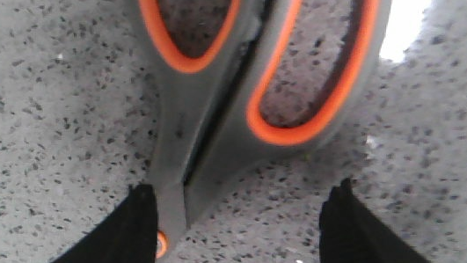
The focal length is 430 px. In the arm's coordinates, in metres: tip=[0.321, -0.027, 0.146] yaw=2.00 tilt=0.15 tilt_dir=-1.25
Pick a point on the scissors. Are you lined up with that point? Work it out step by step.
Scissors: at (215, 131)
Spot straight below the gripper: (250, 173)
Error right in the image ≈ -0.012 m
Error up in the image ≈ 0.013 m
Image right, in the arm's axes = (cos(yaw), sin(yaw)) = (cos(2.00), sin(2.00)) = (-0.416, 0.909)
Image up, in the arm's axes = (-sin(yaw), cos(yaw)) = (-0.909, -0.416)
Move = error right × image right + error up × image up = -0.012 × (-0.416, 0.909) + 0.013 × (-0.909, -0.416) = (-0.007, -0.016) m
Goal = tip + move = (0.321, -0.027) + (-0.007, -0.016) = (0.314, -0.043) m
Length of the move = √((-0.007)² + (-0.016)²) = 0.017 m
Lined up (within 0.02 m)? 0.017 < 0.02, so yes
